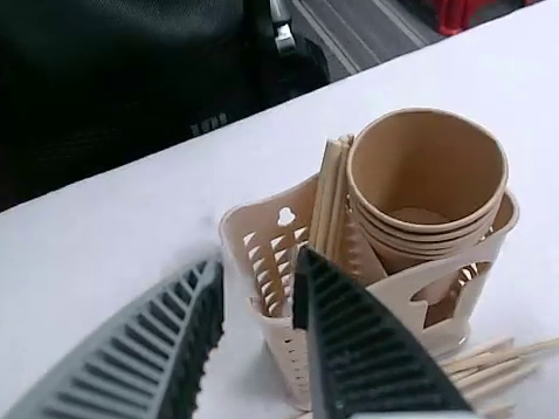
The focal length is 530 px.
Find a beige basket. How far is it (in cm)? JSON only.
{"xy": [261, 231], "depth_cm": 31.7}
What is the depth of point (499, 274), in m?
0.410
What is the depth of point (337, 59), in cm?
181.6
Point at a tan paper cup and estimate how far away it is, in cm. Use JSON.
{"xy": [425, 160], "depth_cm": 29.8}
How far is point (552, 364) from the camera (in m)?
0.362
